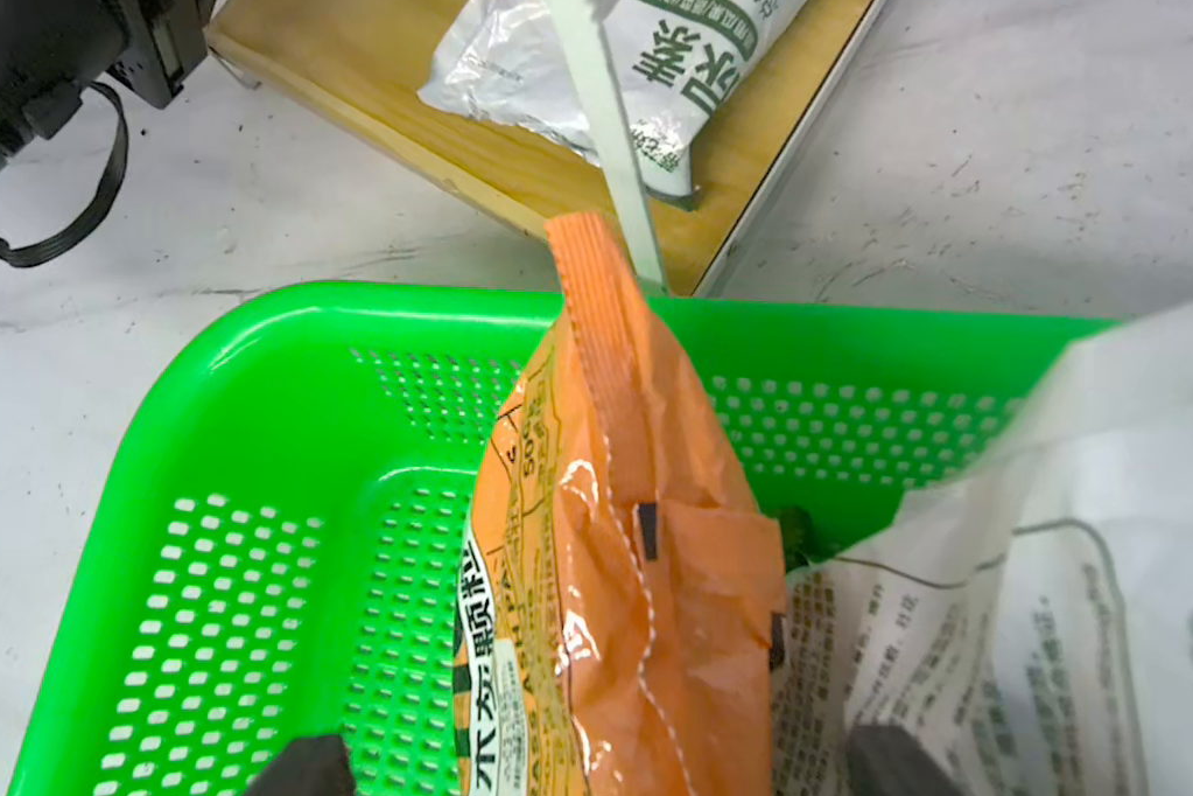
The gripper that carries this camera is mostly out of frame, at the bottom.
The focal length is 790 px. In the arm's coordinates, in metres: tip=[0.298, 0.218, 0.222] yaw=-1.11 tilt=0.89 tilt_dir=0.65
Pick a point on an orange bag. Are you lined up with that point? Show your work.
Orange bag: at (608, 612)
Spot straight below the gripper: (646, 750)
Gap right in the picture ~ -0.007 m
Gap up in the picture ~ 0.021 m
Picture right, in the arm's axes = (cos(yaw), sin(yaw)) = (cos(-1.11), sin(-1.11)) = (0.445, -0.896)
Picture up, in the arm's axes = (-sin(yaw), cos(yaw)) = (0.896, 0.445)
Move = gap right * picture right + gap up * picture up = -0.007 * (0.445, -0.896) + 0.021 * (0.896, 0.445) = (0.016, 0.016) m
New position = tip + move = (0.298, 0.218) + (0.016, 0.016) = (0.314, 0.234) m
Length of the move = sqrt(0.016**2 + 0.016**2) = 0.023 m
Lined up (within 0.02 m)? 0.023 >= 0.02, so no
